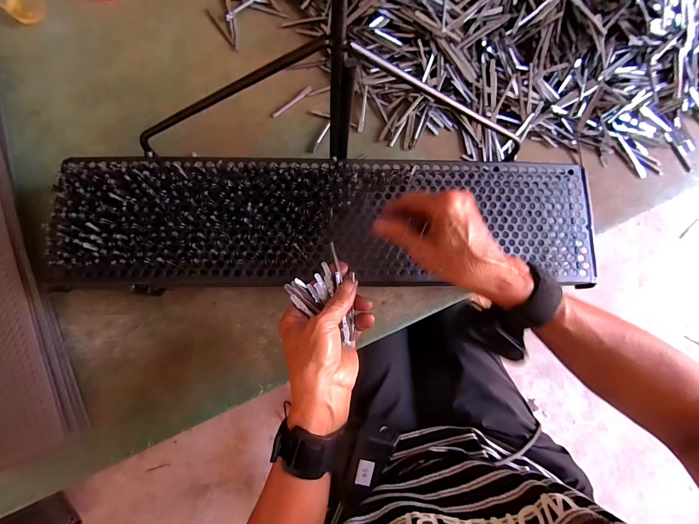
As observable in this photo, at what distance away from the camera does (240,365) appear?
413 mm

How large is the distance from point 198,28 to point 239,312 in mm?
409

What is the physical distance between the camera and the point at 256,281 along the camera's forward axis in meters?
0.361

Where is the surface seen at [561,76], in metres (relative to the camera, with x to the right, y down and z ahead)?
(0.287, -0.251, 0.453)

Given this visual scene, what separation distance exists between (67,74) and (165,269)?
348mm

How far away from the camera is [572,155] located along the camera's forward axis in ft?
1.557

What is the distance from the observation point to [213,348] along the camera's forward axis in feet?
1.361

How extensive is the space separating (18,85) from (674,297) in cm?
160.6

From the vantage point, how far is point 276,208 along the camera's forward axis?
0.360m

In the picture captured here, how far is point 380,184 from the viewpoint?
0.382 meters

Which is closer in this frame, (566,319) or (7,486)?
(566,319)

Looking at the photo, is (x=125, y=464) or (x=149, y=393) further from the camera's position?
(x=125, y=464)

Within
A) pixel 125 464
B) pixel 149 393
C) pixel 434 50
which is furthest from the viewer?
pixel 125 464

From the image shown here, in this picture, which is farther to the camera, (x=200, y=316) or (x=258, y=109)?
(x=258, y=109)

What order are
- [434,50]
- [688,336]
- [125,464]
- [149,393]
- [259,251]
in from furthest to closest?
1. [688,336]
2. [125,464]
3. [434,50]
4. [149,393]
5. [259,251]

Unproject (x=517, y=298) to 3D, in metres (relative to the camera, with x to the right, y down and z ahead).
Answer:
(0.137, 0.030, 0.274)

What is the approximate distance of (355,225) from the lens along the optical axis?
1.242 ft

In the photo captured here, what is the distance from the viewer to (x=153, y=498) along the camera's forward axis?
2.887 ft

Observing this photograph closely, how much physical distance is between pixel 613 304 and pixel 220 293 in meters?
1.166

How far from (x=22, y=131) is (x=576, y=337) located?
685 millimetres

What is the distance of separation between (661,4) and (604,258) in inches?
31.54

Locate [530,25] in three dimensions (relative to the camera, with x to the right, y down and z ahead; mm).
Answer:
(238, -309, 439)

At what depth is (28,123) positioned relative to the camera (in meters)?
0.447
